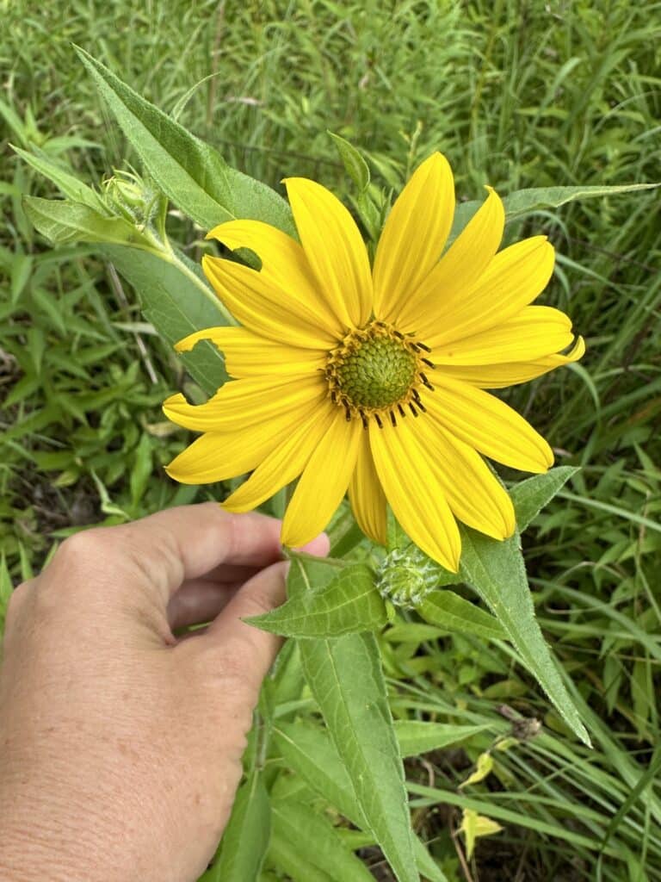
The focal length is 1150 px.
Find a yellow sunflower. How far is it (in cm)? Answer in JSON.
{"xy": [375, 365], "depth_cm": 27.4}
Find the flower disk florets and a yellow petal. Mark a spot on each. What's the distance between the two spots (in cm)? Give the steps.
Flower disk florets: pixel (374, 371), depth ~ 27.4 cm
Yellow petal: pixel (412, 234), depth ~ 25.2 cm
Offset in the image plane ~ 3.0 cm
Depth offset = 27.4 - 25.2 = 2.2 cm
Total distance = sqrt(offset in the image plane**2 + depth offset**2) = sqrt(3.0**2 + 2.2**2) = 3.7 cm
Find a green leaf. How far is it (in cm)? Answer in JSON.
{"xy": [186, 161], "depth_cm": 25.3}
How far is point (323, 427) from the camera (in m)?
0.280
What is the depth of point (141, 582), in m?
0.316
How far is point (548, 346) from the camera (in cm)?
26.3
